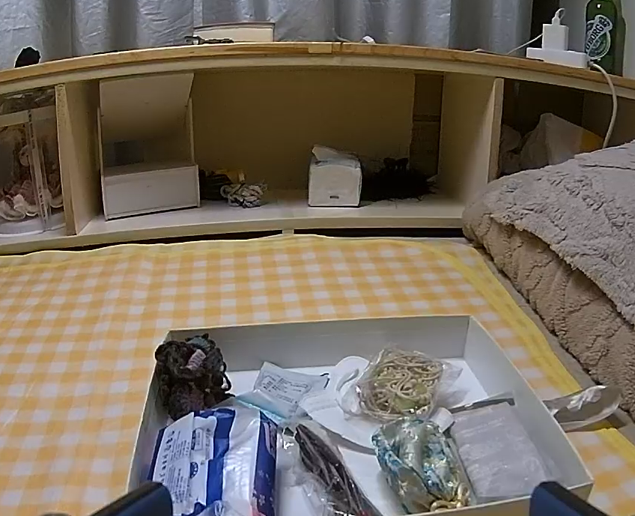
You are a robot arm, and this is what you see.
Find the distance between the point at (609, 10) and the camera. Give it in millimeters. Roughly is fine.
approx. 956 millimetres
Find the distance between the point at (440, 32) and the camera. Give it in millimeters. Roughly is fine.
approx. 1102 millimetres
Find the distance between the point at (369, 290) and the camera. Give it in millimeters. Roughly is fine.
approx. 726 millimetres
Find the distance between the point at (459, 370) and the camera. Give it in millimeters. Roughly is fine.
approx. 555 millimetres
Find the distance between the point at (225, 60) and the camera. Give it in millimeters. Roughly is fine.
approx. 796 millimetres
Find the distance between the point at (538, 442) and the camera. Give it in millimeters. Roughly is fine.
approx. 407 millimetres
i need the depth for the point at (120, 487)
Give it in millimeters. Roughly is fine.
approx. 396 millimetres
